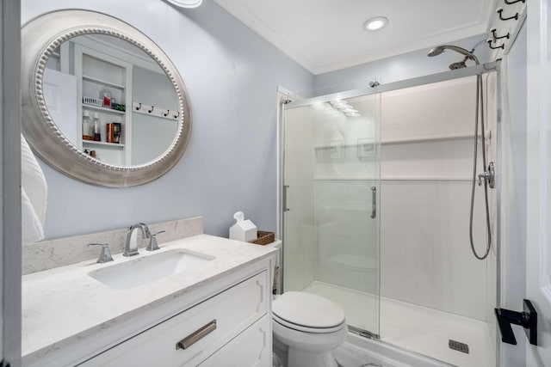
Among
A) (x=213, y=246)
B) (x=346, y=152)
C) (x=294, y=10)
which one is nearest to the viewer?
(x=213, y=246)

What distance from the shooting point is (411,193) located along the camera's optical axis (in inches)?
90.0

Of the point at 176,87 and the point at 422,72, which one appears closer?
the point at 176,87

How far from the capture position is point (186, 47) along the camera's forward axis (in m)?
1.41

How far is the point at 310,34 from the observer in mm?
2084

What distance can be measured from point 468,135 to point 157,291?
2.44 metres

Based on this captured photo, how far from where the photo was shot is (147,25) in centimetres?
123

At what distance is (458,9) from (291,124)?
4.78 feet

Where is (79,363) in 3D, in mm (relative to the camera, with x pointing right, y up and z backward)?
(-436, -400, -548)

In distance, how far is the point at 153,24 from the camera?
1259 mm

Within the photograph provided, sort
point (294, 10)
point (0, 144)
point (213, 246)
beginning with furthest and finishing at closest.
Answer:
point (294, 10)
point (213, 246)
point (0, 144)

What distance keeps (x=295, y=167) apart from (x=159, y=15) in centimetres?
150

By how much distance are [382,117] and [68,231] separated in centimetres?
251

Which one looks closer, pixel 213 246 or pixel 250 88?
pixel 213 246

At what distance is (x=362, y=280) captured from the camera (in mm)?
2057

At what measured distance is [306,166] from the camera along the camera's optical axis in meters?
2.38

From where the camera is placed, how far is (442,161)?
2.17m

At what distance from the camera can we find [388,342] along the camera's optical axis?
5.69ft

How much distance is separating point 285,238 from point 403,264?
44.7 inches

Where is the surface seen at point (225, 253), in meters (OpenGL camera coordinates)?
(-0.22, -0.31, -1.08)

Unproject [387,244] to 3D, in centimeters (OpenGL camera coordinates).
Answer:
(109, -59, -239)

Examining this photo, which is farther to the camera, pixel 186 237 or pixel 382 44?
pixel 382 44

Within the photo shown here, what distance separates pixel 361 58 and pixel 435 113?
868mm
